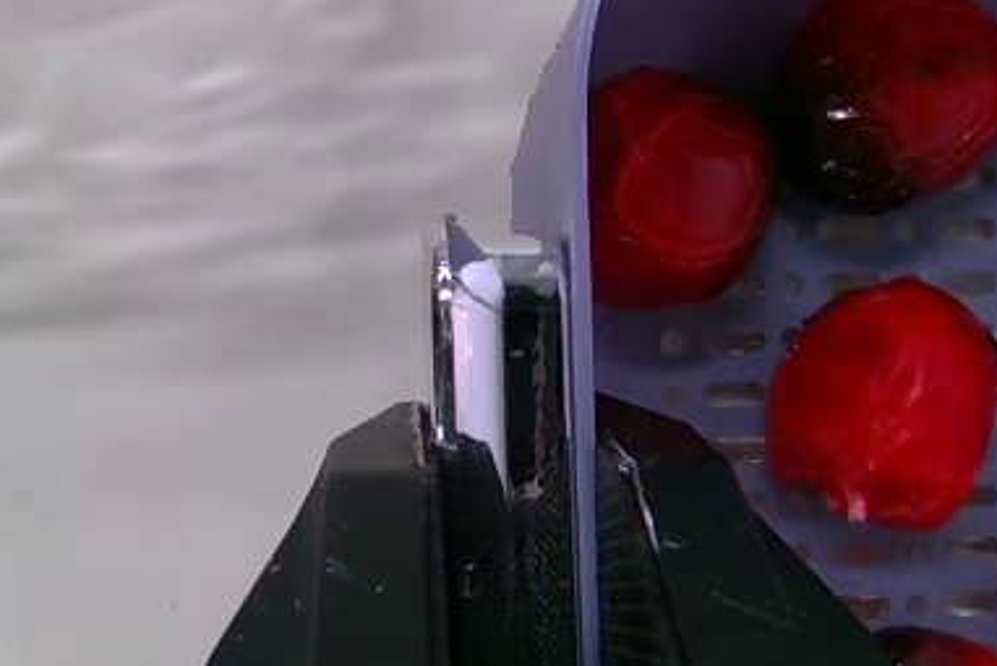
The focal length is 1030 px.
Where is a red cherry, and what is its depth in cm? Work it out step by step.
Location: (888, 382)
Edges: (835, 508), (942, 293)
Apparent span = √((942 − 835)² + (508 − 293)²) = 240 px
True span ≈ 2.7 cm
Distance = focal length × true span ÷ apparent span = 1030 × 2.7 ÷ 240 = 11.6 cm
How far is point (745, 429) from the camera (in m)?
0.130
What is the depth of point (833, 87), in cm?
11.4
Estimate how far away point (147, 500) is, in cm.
14.1
